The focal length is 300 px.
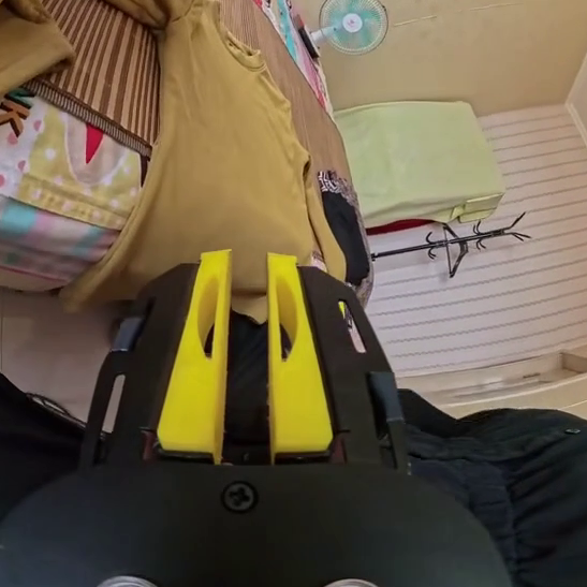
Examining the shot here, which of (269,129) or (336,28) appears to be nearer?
(269,129)

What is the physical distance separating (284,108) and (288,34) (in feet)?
2.454

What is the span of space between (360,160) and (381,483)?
2545mm

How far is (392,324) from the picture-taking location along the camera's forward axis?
2.707 metres

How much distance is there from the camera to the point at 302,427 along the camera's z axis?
69mm

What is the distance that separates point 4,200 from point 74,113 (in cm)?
8.4

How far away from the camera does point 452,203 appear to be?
2.244 metres

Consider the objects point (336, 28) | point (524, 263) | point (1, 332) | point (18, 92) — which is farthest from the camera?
point (524, 263)

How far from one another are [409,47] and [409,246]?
63.87 inches

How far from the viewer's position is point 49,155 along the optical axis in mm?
152

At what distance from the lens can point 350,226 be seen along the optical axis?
103.3 centimetres

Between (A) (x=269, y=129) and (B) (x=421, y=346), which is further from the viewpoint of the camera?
(B) (x=421, y=346)

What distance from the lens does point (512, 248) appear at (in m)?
2.382

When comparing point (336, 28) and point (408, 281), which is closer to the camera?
point (336, 28)

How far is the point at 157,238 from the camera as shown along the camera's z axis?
0.279 metres

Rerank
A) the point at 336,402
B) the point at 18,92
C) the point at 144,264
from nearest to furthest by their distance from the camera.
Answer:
the point at 336,402 < the point at 18,92 < the point at 144,264

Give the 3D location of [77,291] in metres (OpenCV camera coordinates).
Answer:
(-0.230, 0.002, 0.273)

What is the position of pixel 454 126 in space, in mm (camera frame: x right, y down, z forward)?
(1404, -1349, 2138)

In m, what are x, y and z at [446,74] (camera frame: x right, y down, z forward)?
(1.297, -1.681, 1.877)

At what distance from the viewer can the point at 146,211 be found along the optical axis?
24.6 cm

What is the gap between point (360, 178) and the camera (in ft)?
7.485

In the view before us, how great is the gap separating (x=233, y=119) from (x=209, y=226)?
0.637 ft

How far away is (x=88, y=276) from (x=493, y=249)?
2983 millimetres
